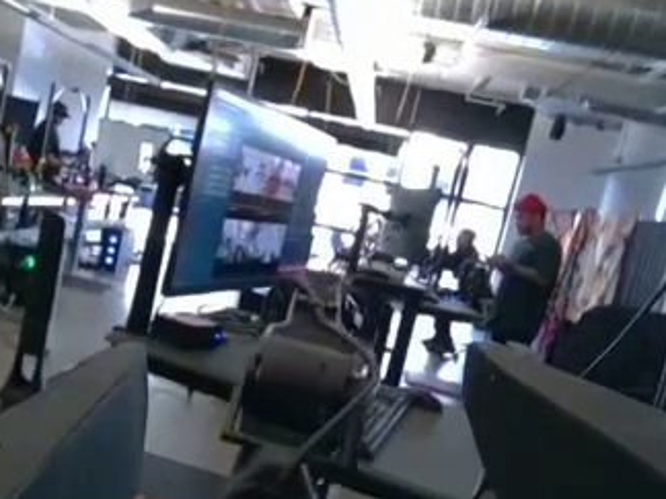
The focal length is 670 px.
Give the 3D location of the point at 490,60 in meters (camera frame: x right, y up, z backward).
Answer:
(1.140, 1.397, -5.155)

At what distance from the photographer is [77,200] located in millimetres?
4974

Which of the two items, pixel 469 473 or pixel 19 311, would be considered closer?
pixel 469 473

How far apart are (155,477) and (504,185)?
11.548 feet

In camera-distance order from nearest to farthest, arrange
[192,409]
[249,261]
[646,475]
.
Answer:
[646,475] < [249,261] < [192,409]

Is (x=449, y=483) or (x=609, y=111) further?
(x=609, y=111)

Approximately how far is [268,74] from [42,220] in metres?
2.607

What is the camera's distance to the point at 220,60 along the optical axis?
543.7cm

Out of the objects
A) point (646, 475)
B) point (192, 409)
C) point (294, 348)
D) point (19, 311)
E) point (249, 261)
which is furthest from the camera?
point (19, 311)

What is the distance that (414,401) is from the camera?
66.11 inches

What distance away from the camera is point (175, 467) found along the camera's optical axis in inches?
118.89

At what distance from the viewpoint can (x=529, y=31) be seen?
420.5 cm

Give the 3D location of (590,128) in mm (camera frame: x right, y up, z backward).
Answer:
(1913, 907, -5311)

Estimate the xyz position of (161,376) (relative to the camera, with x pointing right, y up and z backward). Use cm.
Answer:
(-35.1, -26.0, -132.0)

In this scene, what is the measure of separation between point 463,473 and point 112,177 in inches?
172.46

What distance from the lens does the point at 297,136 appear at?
165.5cm

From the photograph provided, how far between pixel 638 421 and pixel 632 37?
451.9 cm

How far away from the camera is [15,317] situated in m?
4.309

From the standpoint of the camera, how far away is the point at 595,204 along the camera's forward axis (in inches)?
208.92

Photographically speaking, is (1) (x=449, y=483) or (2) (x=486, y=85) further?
(2) (x=486, y=85)

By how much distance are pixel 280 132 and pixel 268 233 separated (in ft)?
0.811

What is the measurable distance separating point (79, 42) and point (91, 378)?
18.703 feet

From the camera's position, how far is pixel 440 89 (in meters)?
5.349
